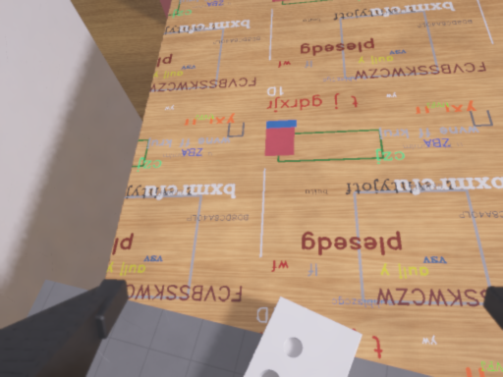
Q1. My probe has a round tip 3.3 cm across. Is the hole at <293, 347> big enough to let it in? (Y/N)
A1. N

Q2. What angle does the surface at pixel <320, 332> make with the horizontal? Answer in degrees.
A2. 0 degrees

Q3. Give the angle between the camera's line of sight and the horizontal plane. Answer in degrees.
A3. 59 degrees

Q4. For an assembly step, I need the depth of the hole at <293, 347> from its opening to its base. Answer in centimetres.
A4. 0.7 cm

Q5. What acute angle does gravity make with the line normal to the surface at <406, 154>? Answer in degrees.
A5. 0 degrees

